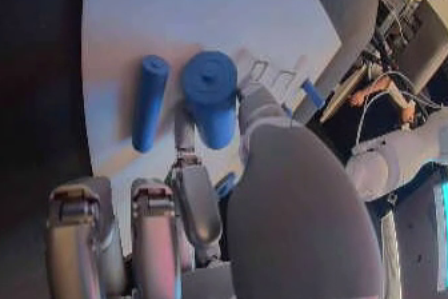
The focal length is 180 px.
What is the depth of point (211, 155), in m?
0.233
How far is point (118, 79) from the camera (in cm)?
7.9
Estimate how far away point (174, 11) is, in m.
0.075
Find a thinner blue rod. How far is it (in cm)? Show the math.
Location: (148, 103)
Opposite edges: (143, 152), (155, 56)
Size in pixels = √((155 - 143)² + (152 - 56)²) = 97 px
Actual size ≈ 4.7 cm
Depth = focal length × actual size / size in pixels = 180 × 4.7 / 97 = 8.7 cm
